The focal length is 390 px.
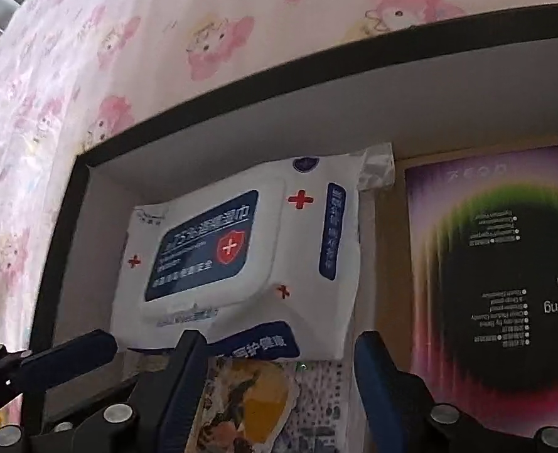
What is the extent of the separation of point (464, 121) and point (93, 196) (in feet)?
0.748

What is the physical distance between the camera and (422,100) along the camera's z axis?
0.165 meters

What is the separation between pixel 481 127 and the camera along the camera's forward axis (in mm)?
170

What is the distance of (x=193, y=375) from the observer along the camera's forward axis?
0.098 metres

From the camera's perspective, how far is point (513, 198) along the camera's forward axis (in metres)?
0.147

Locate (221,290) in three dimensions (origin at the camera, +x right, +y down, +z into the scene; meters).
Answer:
(-0.025, 0.027, 0.165)

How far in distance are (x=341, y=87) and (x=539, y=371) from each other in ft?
0.484

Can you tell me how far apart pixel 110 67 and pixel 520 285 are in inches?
19.41

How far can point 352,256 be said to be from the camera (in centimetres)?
16.8

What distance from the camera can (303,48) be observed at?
29.2cm

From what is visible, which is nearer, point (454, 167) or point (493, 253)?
point (493, 253)

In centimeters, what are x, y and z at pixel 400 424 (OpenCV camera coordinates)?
(2.7, 4.4, 7.5)

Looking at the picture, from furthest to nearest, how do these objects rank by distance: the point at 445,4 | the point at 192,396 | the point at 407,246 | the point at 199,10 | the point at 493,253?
the point at 199,10 → the point at 445,4 → the point at 407,246 → the point at 493,253 → the point at 192,396

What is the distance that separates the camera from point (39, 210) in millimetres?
410

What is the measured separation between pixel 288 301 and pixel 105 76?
42.2 centimetres

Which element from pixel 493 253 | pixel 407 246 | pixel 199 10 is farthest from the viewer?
pixel 199 10

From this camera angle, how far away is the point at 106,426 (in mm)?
69

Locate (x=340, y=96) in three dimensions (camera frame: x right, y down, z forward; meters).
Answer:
(0.029, -0.061, 0.172)

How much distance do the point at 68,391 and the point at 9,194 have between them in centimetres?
41.3

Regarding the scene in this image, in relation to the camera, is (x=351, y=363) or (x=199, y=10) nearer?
(x=351, y=363)

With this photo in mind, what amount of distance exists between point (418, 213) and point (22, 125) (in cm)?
64.8

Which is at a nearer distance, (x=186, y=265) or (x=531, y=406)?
(x=531, y=406)

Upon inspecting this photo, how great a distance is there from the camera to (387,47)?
144 millimetres
